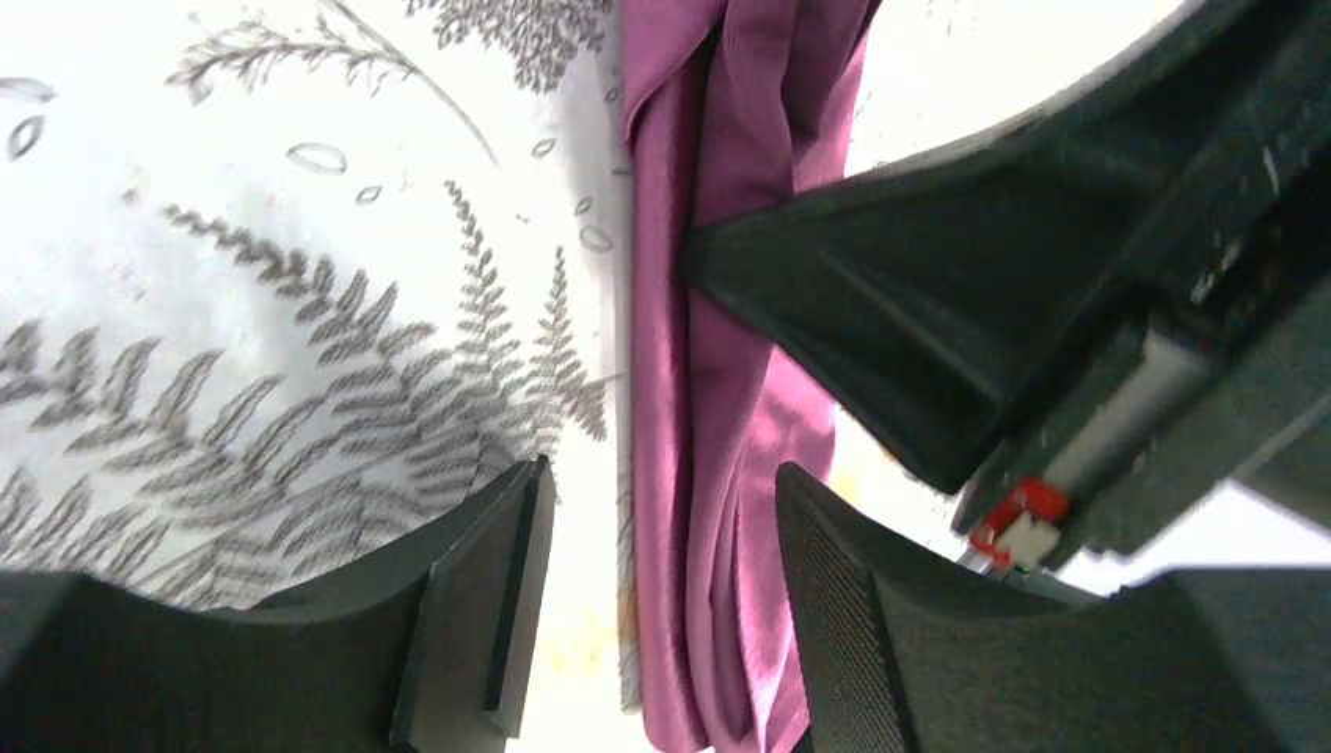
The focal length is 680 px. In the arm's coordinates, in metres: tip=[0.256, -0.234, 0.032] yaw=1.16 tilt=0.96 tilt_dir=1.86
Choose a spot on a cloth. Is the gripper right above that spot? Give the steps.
Cloth: pixel (741, 66)
Spot straight below the gripper: (589, 440)
Gap right in the image: about 0.029 m
Gap up in the image: about 0.084 m
Image right, in the arm's axes = (cos(yaw), sin(yaw)) = (cos(1.16), sin(1.16)) = (0.399, 0.917)
Image up, in the arm's axes = (-sin(yaw), cos(yaw)) = (-0.917, 0.399)
Move = gap right * image right + gap up * image up = 0.029 * (0.399, 0.917) + 0.084 * (-0.917, 0.399) = (-0.065, 0.060) m
Target = tip + move = (0.256, -0.234) + (-0.065, 0.060) = (0.191, -0.174) m
Length of the move = sqrt((-0.065)^2 + 0.060^2) = 0.088 m
Lined up (within 0.02 m)? 0.088 >= 0.02, so no
